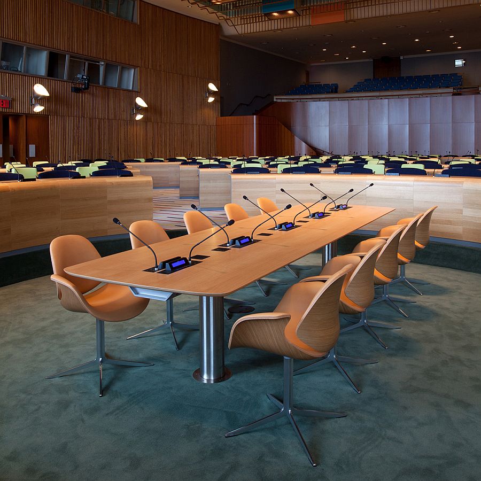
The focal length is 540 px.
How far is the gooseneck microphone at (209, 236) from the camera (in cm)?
352.7
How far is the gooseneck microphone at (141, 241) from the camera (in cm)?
315.7
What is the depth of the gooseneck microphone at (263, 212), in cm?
464.8
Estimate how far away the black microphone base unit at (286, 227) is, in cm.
464.1
